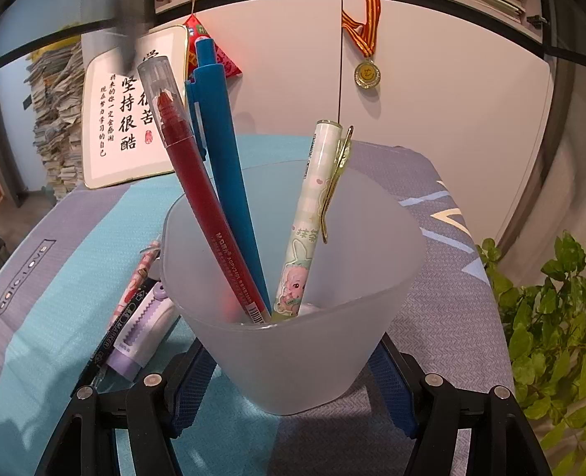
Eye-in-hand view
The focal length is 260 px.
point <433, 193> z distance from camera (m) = 0.264
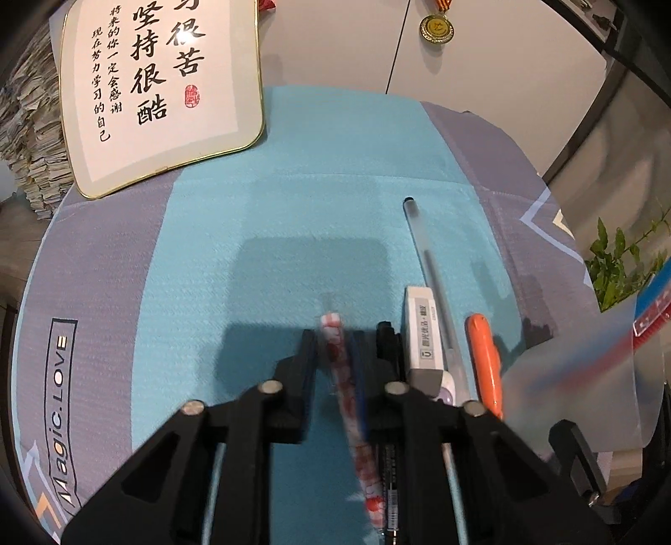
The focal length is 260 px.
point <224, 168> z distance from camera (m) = 0.176
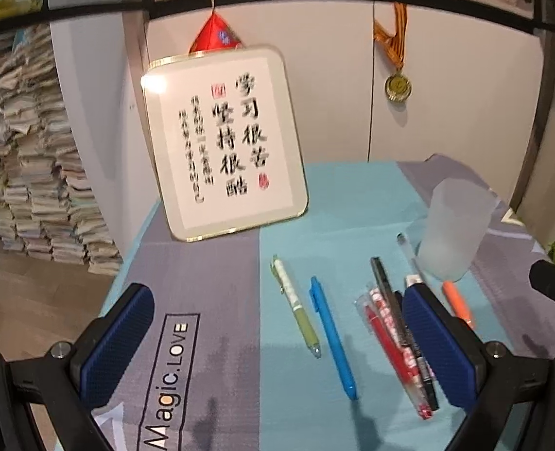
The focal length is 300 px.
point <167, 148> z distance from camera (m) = 0.350
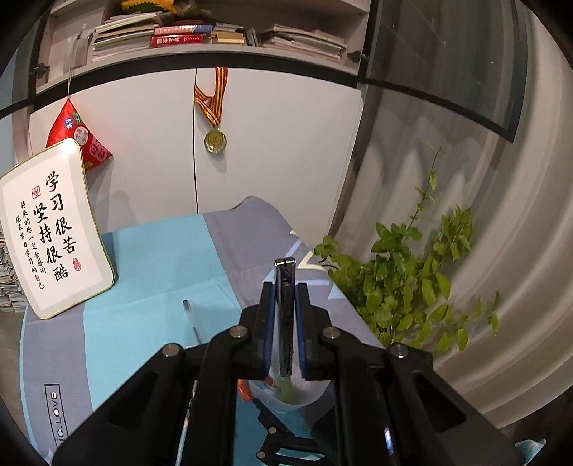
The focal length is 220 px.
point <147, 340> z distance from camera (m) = 0.216
